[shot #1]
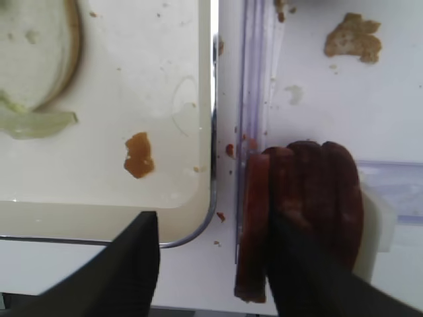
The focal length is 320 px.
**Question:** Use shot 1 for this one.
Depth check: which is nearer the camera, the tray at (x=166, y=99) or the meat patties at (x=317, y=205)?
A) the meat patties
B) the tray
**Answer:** A)

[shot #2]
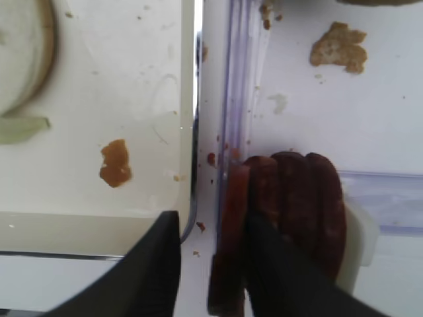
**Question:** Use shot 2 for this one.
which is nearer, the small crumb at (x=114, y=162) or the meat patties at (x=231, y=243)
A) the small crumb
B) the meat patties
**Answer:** B)

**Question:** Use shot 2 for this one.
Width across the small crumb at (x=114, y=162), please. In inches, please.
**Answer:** 0.5 inches

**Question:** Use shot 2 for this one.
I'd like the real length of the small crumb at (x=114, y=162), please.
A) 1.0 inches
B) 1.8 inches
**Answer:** A)

